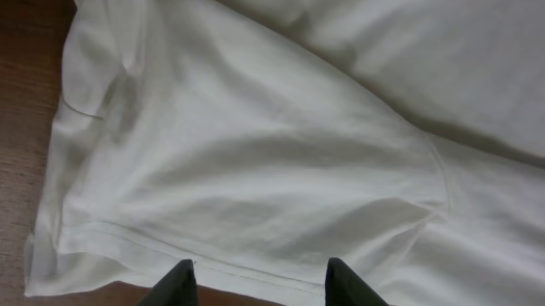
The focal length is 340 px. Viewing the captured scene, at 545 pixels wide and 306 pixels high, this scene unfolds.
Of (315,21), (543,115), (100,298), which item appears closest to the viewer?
(315,21)

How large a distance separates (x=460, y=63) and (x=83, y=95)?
0.602 feet

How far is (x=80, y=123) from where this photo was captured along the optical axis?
0.164 meters

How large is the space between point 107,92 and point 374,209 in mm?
152

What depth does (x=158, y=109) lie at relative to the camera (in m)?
0.161

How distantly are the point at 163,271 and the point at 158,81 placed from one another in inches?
4.29

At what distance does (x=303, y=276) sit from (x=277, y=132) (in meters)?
0.092

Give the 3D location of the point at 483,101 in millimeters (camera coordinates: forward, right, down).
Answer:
(173, 107, -26)

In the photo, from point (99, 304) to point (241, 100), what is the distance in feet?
0.504

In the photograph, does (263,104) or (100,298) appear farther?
(100,298)

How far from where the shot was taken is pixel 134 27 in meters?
0.151

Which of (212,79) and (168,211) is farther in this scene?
(168,211)

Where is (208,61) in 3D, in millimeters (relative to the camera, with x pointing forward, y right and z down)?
(158, -30, -43)

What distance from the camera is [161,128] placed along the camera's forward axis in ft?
0.539

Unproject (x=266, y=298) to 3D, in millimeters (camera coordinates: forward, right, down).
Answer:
(207, -4, 90)

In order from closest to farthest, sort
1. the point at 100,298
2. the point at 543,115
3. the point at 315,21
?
the point at 315,21 < the point at 543,115 < the point at 100,298

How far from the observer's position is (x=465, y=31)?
0.161 m

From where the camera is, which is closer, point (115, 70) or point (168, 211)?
point (115, 70)

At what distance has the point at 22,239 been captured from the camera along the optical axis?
0.600 feet

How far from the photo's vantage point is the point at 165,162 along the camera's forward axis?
0.172 m

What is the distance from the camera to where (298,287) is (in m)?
0.205

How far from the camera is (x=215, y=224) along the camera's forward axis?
187 mm

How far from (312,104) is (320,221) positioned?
0.067m
